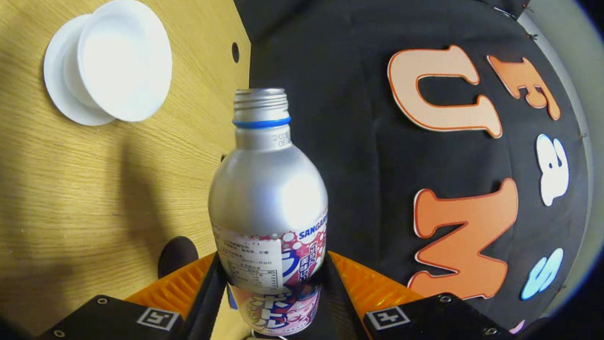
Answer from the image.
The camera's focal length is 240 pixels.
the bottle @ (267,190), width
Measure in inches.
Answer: about 2.1 inches
